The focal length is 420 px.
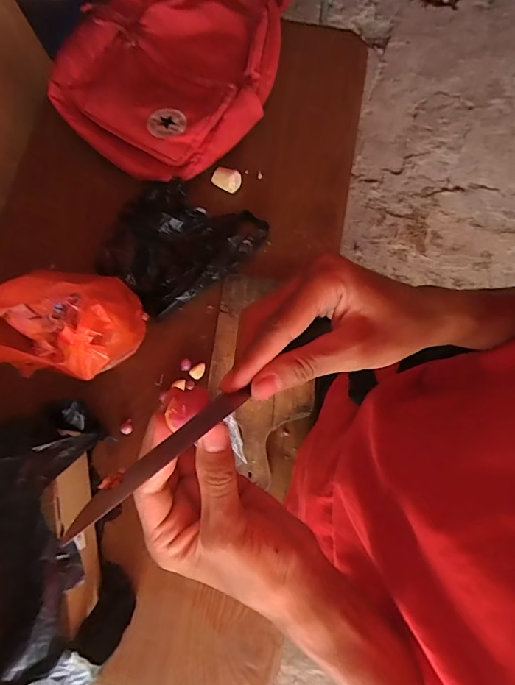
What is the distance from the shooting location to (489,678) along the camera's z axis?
0.182 m

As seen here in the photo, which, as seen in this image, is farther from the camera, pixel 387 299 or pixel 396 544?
pixel 396 544

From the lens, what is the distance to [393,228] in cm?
154.6

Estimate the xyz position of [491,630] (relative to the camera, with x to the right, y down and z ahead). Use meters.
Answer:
(0.108, 0.133, 0.186)

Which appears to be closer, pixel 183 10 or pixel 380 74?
pixel 183 10

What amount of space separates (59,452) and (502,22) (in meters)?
2.423

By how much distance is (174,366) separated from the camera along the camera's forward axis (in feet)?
2.295

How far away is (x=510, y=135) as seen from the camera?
1.643 m

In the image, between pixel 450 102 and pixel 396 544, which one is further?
pixel 450 102

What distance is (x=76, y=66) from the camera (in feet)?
2.564

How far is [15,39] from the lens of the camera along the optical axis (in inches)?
34.88

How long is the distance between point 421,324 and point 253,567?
0.525ft

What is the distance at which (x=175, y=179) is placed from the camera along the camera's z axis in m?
0.744

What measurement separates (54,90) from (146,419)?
58.1 centimetres

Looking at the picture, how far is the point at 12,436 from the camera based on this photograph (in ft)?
1.828

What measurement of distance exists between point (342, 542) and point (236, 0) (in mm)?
972

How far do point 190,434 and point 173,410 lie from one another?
0.017 metres

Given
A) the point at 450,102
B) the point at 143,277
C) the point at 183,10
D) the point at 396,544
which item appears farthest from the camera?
the point at 450,102

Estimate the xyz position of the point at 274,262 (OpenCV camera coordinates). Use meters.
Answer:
(0.031, -0.139, 0.734)

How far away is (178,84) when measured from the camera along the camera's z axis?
79.2 centimetres

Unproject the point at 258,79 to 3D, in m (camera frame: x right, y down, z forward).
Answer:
(0.003, -0.481, 0.781)

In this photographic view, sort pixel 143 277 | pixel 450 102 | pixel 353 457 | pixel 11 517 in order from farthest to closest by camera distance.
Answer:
pixel 450 102
pixel 143 277
pixel 11 517
pixel 353 457

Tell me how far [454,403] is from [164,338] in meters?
0.517
